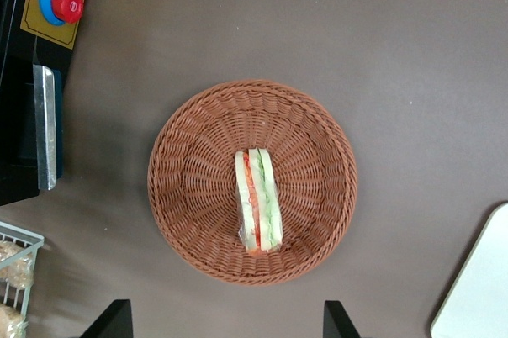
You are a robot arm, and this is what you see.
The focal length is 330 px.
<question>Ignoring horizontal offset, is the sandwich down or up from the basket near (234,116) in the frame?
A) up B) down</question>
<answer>B</answer>
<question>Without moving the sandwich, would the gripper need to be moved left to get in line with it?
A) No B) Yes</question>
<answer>A</answer>
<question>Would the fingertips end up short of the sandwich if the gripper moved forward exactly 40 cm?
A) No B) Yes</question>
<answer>A</answer>
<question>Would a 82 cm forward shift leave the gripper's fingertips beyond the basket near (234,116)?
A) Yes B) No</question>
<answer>A</answer>
